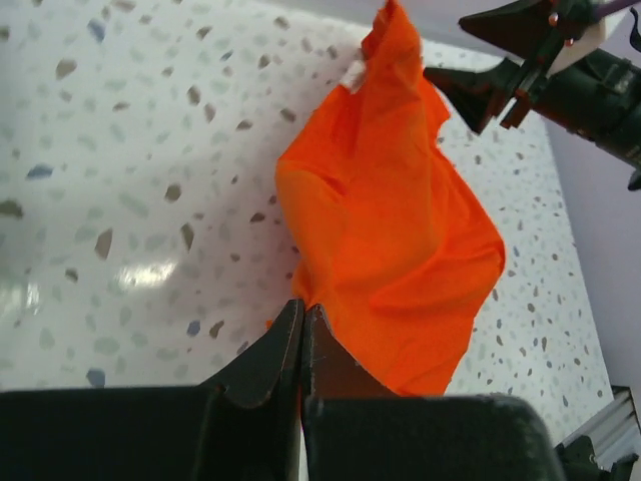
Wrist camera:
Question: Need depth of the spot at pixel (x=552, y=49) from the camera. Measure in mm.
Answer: 266 millimeters.

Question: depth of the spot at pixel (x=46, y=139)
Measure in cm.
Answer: 34.1 centimeters.

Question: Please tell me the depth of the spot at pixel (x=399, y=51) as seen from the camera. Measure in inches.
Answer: 16.2 inches.

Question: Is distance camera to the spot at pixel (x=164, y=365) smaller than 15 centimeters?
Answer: No.

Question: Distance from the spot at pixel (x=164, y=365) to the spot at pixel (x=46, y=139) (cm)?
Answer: 22.7 centimeters.

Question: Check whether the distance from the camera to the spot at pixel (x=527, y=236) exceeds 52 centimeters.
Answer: Yes.

